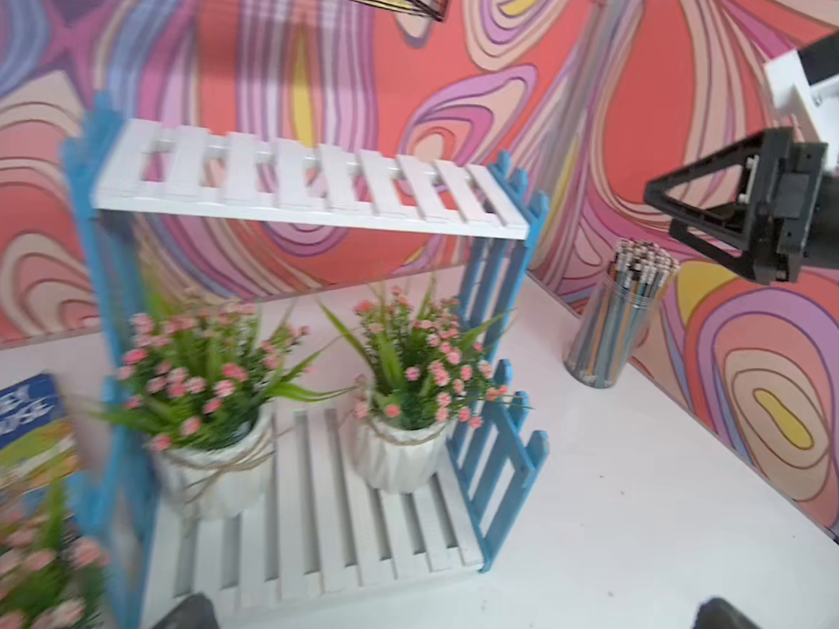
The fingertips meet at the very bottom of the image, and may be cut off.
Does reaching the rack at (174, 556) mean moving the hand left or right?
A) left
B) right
A
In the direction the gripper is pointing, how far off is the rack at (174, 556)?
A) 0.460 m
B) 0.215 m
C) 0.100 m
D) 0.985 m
B
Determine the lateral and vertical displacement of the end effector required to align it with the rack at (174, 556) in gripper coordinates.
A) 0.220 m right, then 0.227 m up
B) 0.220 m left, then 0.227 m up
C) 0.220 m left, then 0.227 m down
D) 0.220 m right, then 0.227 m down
C
